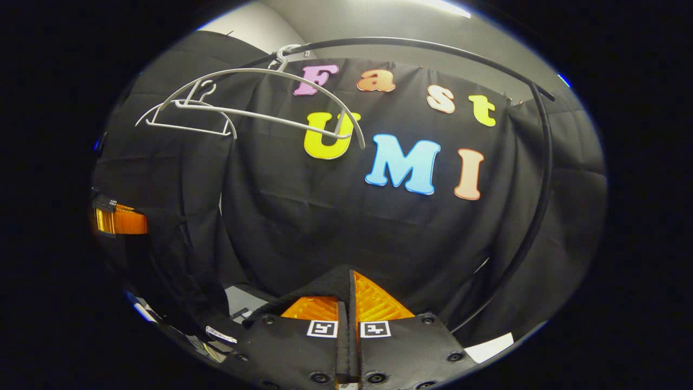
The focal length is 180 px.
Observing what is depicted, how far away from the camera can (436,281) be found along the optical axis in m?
0.839

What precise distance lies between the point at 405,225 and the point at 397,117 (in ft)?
2.082

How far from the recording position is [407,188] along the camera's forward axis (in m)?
0.800

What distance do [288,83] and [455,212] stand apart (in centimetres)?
138.1

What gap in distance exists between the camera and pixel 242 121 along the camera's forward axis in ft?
2.974

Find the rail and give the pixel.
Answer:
(549, 162)

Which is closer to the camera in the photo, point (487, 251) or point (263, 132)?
point (487, 251)

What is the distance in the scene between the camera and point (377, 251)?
0.846m

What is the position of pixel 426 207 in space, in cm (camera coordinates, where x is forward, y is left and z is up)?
(78.5, -38.5, -4.5)

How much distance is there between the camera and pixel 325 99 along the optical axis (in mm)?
879

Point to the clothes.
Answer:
[330,285]

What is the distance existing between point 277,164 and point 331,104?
0.506 meters

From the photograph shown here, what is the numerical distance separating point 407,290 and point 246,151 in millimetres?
1383

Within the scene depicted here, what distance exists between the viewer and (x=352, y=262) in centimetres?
87.4

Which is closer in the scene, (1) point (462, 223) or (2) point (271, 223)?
(1) point (462, 223)

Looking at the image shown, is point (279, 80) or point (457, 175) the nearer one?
point (457, 175)

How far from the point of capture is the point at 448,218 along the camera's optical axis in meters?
0.766

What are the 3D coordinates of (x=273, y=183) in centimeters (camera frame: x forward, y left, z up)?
(92.0, 42.6, 10.1)

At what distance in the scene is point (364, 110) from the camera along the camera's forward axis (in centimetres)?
83.5
